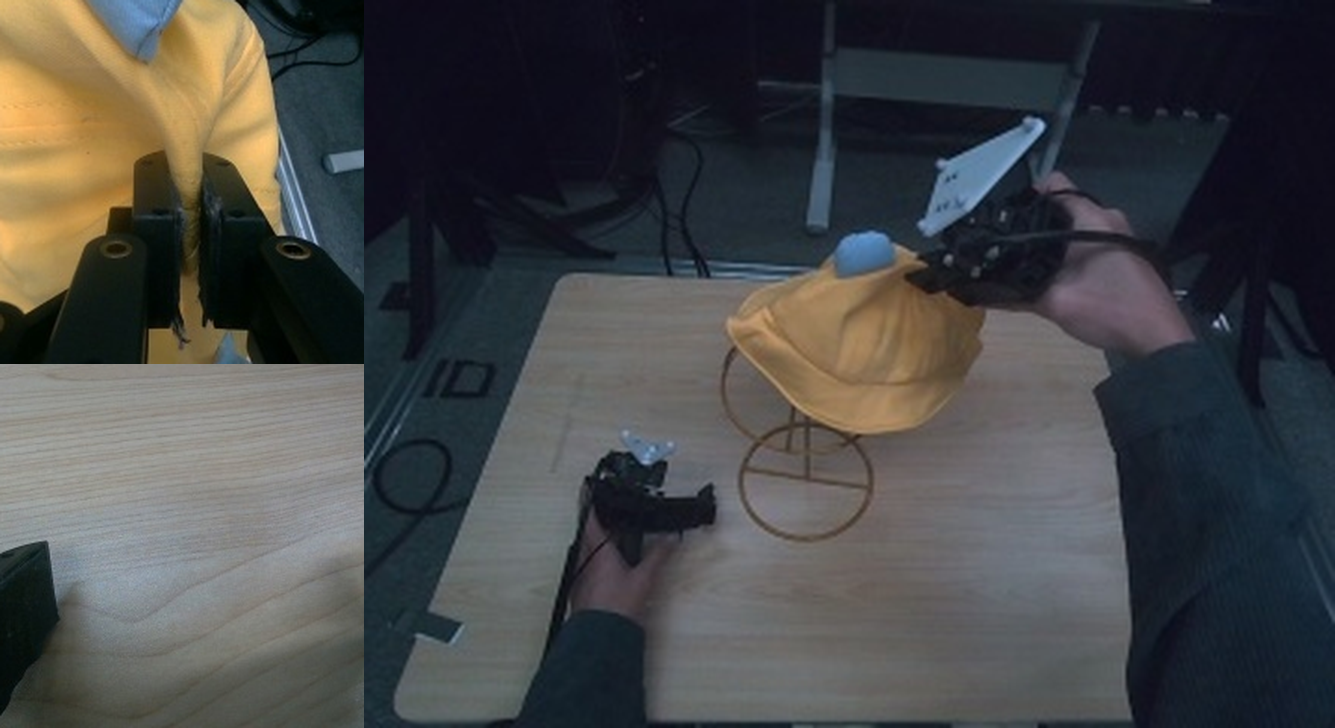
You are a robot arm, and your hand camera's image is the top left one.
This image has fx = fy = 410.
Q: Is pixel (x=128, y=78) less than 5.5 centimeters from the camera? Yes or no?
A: No.
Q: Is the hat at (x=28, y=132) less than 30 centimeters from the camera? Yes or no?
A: Yes.
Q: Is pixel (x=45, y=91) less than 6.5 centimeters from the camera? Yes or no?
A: No.
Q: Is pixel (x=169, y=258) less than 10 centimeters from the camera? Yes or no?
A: Yes.
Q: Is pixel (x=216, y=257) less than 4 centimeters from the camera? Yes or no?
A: No.
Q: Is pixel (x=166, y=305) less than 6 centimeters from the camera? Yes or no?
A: No.
